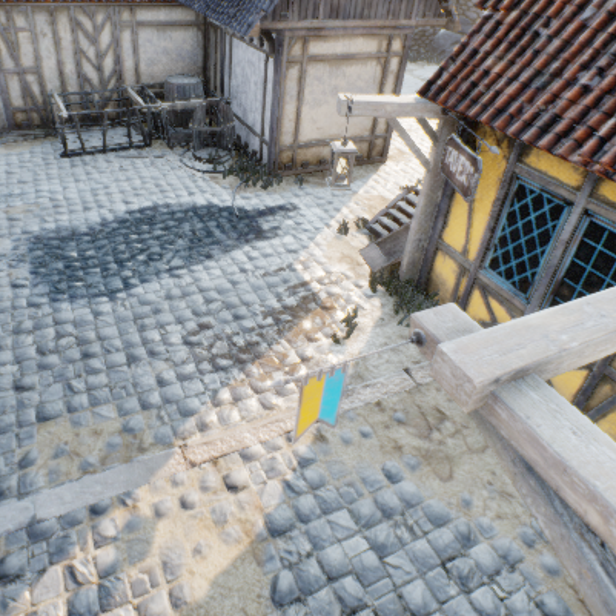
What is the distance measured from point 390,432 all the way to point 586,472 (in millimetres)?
3656

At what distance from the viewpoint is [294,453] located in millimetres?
5356

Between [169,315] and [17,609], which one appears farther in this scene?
[169,315]

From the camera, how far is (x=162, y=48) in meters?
11.2

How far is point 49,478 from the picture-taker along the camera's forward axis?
477 centimetres

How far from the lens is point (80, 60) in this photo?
1047 centimetres

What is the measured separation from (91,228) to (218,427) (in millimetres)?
4639

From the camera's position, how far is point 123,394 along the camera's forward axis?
5607 millimetres

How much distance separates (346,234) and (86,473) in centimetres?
562

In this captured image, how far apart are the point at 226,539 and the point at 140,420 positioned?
156cm

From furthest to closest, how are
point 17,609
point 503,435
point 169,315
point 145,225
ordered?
point 145,225 → point 169,315 → point 17,609 → point 503,435

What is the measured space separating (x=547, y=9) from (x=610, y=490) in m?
5.21

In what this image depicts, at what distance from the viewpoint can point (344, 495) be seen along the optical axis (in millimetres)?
5102

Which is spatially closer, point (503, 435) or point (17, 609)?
point (503, 435)

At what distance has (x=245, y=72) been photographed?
10.3m

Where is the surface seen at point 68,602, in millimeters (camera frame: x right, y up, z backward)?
(-1910, -2289, -4072)

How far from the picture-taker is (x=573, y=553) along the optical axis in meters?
2.35

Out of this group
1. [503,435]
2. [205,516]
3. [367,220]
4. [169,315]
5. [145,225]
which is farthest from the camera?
[367,220]

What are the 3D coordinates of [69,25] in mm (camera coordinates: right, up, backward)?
(-5416, 6425, -9910)

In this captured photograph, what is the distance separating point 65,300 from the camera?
21.8ft

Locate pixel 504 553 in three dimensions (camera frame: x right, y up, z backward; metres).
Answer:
(1.70, -2.11, -4.92)

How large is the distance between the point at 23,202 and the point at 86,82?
13.9 feet

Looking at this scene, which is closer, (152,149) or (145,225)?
(145,225)
